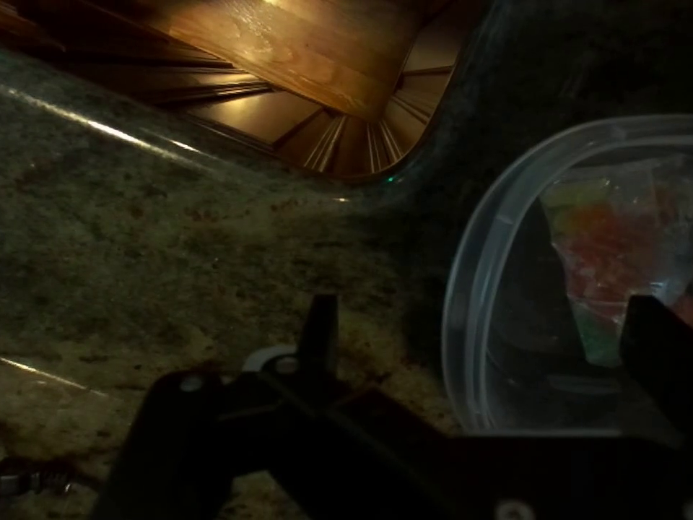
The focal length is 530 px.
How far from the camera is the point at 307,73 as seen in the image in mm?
1122

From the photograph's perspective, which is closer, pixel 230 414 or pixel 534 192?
pixel 230 414

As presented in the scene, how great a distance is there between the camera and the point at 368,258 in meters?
0.283

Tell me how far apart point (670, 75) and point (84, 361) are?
0.343m

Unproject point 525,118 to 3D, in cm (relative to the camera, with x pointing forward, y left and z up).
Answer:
(25.7, -8.8, 7.0)

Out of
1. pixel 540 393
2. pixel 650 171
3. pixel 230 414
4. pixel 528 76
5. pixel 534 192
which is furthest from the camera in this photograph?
pixel 540 393

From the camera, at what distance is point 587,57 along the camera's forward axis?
24.7 cm

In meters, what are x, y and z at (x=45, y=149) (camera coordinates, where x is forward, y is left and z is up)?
(0.269, 0.147, 0.054)

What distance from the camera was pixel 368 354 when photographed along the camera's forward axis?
303mm

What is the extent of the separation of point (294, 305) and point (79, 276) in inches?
4.52

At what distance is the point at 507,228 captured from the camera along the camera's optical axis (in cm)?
18.6

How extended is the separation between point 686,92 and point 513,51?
0.088 m

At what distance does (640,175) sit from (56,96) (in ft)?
0.879

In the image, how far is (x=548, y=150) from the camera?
7.20 inches

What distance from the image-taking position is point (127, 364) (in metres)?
0.308

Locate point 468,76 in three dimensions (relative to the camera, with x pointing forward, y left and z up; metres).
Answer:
(0.255, -0.060, 0.089)

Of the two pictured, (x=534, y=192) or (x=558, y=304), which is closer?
(x=534, y=192)

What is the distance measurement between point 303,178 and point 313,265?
47 millimetres

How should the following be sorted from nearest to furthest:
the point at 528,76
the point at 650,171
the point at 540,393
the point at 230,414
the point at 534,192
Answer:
1. the point at 230,414
2. the point at 534,192
3. the point at 650,171
4. the point at 528,76
5. the point at 540,393

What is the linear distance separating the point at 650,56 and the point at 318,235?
184 mm

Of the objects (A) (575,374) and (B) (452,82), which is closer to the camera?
(B) (452,82)

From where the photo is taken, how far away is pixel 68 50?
48.2 cm

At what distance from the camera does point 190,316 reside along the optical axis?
0.297 meters
